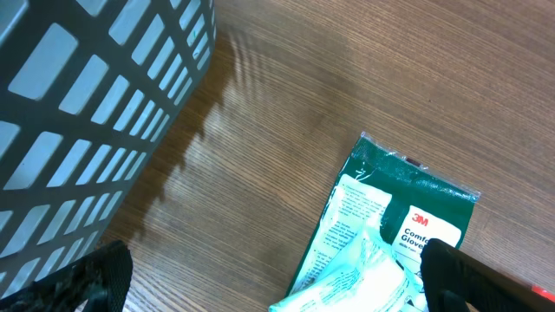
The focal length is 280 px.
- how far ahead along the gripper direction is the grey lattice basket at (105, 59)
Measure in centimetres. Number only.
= 5.5
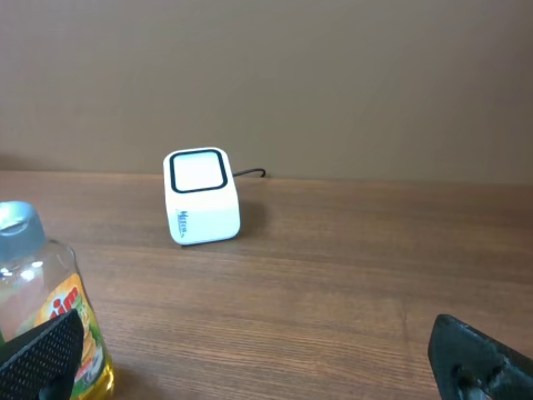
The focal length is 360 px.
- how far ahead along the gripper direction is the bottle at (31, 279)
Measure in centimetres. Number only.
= 10.2
